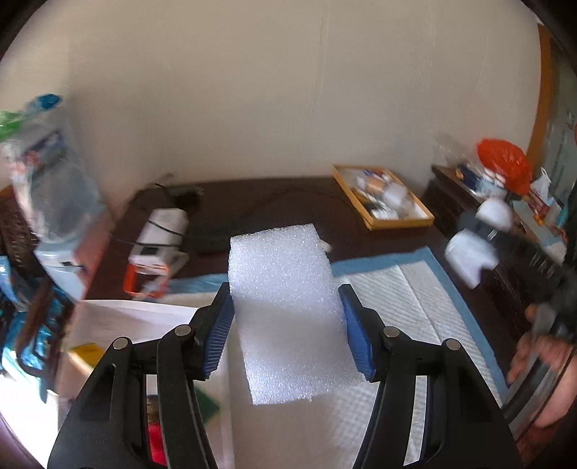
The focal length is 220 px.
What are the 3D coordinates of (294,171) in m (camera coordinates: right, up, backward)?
(0.027, 0.203, -0.677)

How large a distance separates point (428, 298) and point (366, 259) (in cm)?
14.5

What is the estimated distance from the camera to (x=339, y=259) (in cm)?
40.4

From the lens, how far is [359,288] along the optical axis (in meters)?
0.354

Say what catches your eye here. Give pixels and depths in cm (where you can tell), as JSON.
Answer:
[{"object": "red bag", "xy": [505, 162]}, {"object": "white foam block", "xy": [285, 306], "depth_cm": 10.5}, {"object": "white box", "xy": [119, 324], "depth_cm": 25.4}, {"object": "dark table", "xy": [281, 206], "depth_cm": 53.3}, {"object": "large water bottle", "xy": [47, 180]}]

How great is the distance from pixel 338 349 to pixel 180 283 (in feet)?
1.030

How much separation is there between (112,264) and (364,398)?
0.496 m

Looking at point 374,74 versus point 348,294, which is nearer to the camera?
point 348,294

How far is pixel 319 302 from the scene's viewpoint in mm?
108

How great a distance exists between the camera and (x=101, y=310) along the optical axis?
0.248 m

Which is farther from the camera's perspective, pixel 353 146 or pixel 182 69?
pixel 353 146

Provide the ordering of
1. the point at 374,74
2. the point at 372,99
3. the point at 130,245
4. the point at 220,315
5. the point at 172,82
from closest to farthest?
the point at 220,315
the point at 130,245
the point at 172,82
the point at 374,74
the point at 372,99

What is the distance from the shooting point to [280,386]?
8.9cm

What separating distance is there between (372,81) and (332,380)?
720mm

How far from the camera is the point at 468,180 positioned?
599 mm

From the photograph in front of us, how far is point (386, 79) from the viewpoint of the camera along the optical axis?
50.6 cm

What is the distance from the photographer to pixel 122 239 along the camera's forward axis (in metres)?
0.407

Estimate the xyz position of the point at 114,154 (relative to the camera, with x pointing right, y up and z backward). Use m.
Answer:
(-0.534, 0.255, -0.507)
